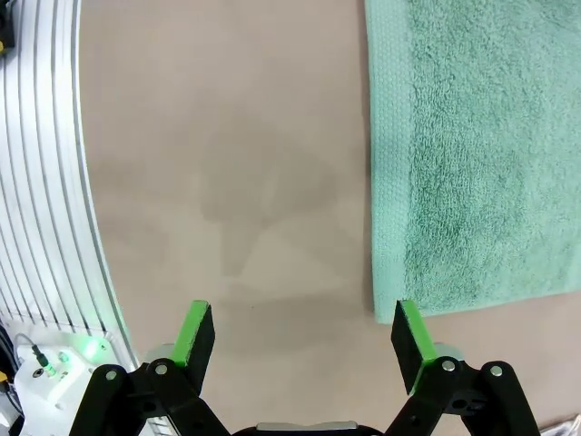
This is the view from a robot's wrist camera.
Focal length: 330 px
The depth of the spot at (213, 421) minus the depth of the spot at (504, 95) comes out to -0.057 m.
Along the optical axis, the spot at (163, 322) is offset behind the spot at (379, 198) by 0.029 m.
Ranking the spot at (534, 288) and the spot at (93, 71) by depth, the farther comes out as the spot at (534, 288).
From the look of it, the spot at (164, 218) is 0.155 m from the camera.
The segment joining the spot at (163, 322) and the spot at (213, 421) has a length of 0.119 m.
